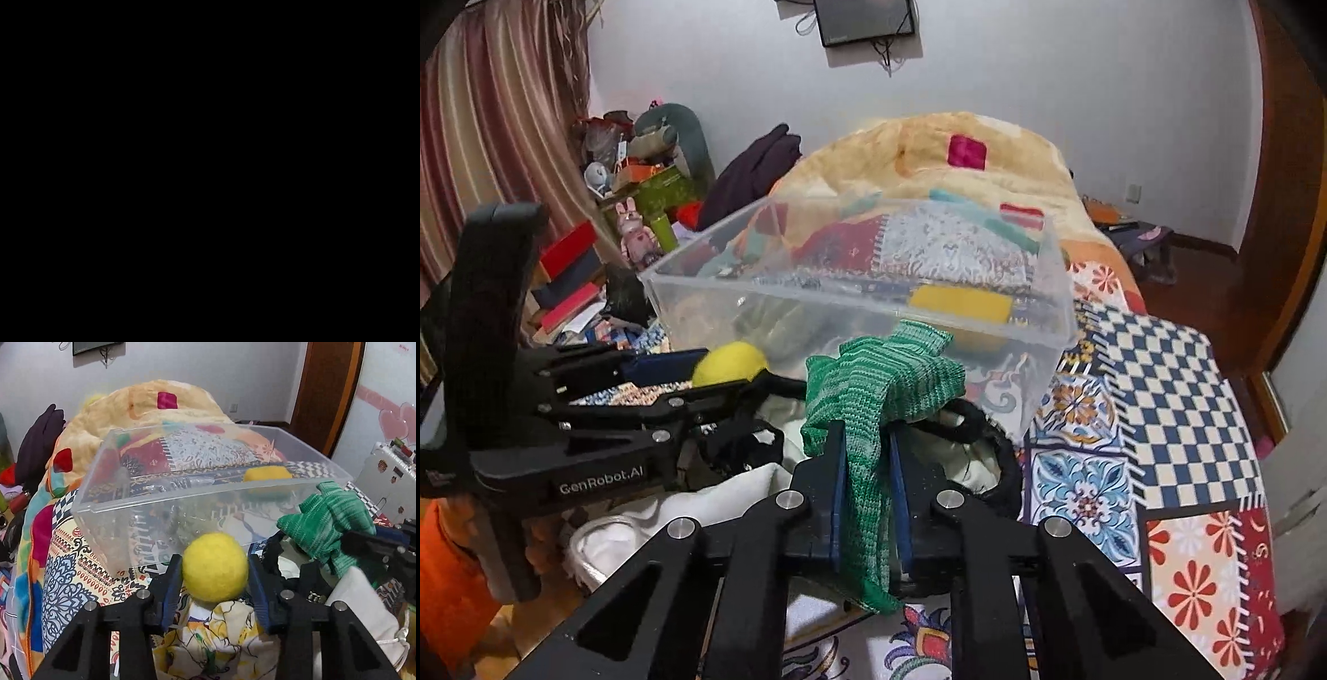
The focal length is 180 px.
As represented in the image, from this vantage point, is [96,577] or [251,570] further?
[96,577]

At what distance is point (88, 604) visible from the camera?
0.06 meters

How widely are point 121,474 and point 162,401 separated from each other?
55.1 centimetres

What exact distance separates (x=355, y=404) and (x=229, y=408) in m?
1.20

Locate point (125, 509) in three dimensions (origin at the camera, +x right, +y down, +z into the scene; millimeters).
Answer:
(-47, -1, 97)

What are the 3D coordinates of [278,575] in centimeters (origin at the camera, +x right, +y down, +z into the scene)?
(4.4, 4.0, 10.4)

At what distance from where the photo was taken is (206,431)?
0.792 ft

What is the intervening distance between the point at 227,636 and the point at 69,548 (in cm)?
17.2

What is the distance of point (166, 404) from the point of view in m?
0.62

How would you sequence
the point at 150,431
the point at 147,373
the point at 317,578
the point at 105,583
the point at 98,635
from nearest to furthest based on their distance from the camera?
the point at 98,635 → the point at 317,578 → the point at 105,583 → the point at 150,431 → the point at 147,373

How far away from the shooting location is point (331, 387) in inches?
48.72

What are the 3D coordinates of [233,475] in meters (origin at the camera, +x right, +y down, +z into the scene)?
(0.038, -0.053, 0.270)

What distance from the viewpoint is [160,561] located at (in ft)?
0.49

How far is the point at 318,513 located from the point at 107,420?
71.2 centimetres

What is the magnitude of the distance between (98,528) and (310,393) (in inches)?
90.61

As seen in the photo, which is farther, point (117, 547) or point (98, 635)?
point (117, 547)

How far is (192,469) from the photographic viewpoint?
275mm

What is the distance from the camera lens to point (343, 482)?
154 millimetres

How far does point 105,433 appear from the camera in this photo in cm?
53.4

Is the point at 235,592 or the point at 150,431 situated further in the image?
the point at 150,431

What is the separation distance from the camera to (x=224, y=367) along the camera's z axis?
128.6cm

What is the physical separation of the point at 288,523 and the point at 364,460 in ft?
4.14

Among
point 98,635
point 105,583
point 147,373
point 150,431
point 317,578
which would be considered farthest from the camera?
point 147,373
